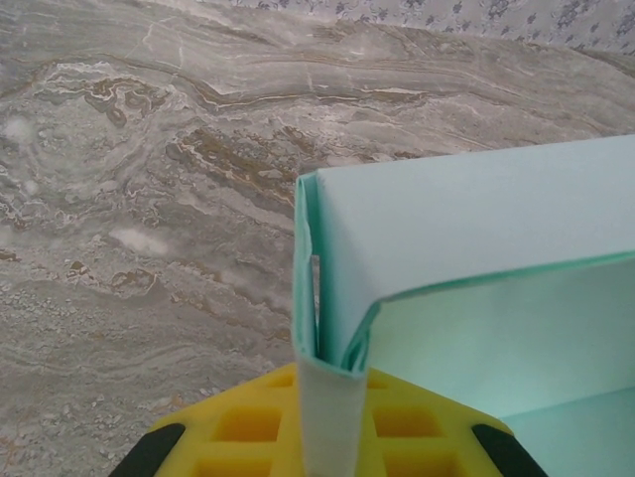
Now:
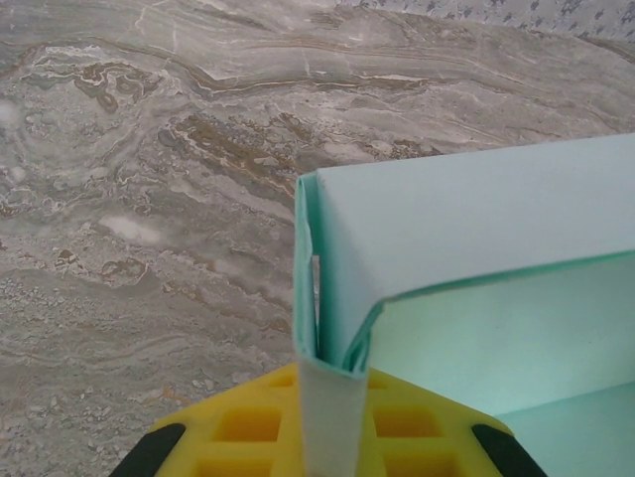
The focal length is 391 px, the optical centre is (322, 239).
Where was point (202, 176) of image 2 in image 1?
[209, 189]
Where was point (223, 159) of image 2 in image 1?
[229, 172]
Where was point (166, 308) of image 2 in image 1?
[174, 318]
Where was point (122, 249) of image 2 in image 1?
[131, 261]
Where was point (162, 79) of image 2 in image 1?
[169, 93]
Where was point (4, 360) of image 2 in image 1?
[19, 369]
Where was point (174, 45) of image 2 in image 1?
[180, 60]
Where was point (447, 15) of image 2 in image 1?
[446, 28]
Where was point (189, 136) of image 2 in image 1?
[195, 150]
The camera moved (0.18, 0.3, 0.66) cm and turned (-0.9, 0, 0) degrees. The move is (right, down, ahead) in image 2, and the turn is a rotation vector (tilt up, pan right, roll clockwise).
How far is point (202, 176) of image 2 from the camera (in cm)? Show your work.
Match in image 1: (209, 189)
Lens distortion: small
Corrected for the turn = (209, 189) rotated by (0.9, 0, 0) degrees = (209, 183)
Parallax in x = 209 − 202 = 7 px, too small to triangulate
Depth ≈ 24.7 cm
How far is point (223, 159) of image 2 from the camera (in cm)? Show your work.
Match in image 1: (229, 172)
Lens distortion: small
Corrected for the turn = (229, 172) rotated by (0.9, 0, 0) degrees = (229, 166)
Parallax in y = 166 − 159 = 7 px, too small to triangulate
Depth ≈ 25.8 cm
